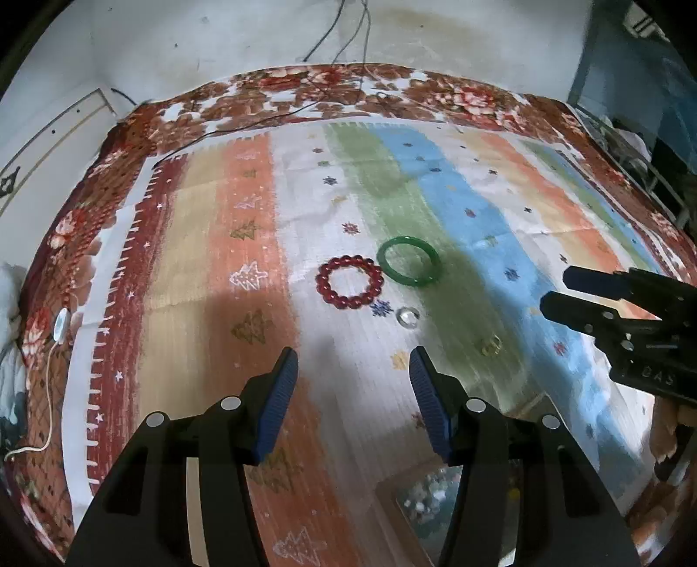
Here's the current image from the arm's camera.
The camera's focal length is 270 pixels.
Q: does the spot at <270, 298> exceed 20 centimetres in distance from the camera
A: yes
